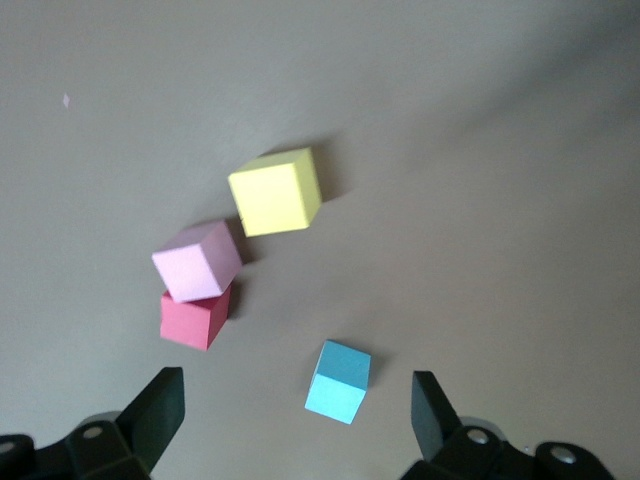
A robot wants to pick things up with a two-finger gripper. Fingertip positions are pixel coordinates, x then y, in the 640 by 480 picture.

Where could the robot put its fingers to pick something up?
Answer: [[306, 368], [369, 390]]

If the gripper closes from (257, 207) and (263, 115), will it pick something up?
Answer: No

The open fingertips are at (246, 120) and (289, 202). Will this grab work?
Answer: No

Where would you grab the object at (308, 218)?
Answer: [[265, 145], [296, 231]]

